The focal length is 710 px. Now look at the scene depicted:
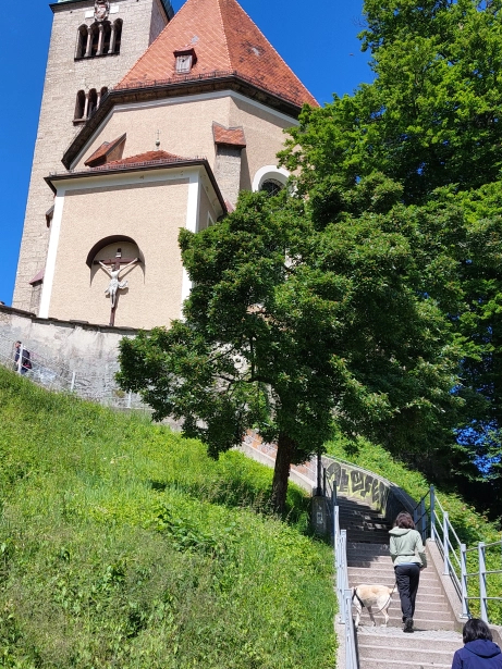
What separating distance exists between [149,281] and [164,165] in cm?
349

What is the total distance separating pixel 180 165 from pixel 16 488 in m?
14.5

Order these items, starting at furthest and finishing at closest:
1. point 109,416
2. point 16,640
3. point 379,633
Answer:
point 109,416, point 379,633, point 16,640

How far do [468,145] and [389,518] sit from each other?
8.94 m

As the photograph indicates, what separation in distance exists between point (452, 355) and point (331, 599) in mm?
6125

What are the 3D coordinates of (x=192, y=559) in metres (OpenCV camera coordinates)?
(-0.66, 2.54, 7.85)

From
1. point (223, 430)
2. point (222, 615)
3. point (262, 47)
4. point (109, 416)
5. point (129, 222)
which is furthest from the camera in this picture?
point (262, 47)

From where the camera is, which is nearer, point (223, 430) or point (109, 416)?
point (223, 430)

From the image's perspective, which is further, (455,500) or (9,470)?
(455,500)

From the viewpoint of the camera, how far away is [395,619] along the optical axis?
902 cm

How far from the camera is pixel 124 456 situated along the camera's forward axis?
40.7ft

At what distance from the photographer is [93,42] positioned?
125ft

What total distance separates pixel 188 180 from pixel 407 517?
1479 cm

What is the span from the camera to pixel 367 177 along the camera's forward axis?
14425mm

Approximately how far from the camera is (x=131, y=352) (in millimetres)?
12293

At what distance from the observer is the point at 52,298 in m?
21.9

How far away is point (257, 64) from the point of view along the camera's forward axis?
1124 inches

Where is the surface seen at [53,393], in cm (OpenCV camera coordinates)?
(-431, 128, 1526)

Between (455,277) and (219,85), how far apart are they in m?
14.6

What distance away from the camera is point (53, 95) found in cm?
3688

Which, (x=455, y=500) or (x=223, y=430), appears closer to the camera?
(x=223, y=430)

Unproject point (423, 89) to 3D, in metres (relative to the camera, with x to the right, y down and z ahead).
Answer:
(3.96, -5.67, 17.52)

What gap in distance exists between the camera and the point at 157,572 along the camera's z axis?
273 inches
